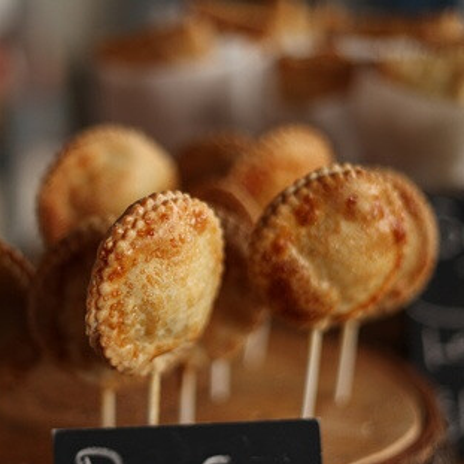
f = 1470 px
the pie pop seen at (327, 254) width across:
64 millimeters
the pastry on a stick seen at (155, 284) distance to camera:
603 millimeters
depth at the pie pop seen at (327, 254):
642 millimeters
